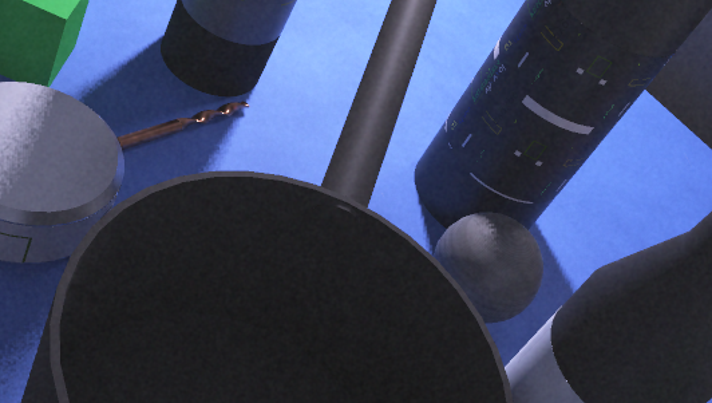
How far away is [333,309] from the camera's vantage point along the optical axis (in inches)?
17.78

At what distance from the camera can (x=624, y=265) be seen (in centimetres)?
36.4

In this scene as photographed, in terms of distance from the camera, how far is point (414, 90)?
65.2cm

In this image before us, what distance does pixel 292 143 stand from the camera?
57.0cm

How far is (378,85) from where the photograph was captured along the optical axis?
1.497ft

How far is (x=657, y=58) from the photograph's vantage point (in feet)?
1.602

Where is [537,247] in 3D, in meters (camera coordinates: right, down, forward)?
(0.091, 0.023, 0.516)

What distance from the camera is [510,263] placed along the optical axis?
499mm

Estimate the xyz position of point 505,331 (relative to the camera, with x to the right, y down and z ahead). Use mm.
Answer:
(79, 69, 543)

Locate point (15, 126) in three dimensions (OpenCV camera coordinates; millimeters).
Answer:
(-150, -33, 448)

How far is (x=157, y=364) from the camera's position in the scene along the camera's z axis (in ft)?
1.431

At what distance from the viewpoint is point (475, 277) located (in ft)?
1.639
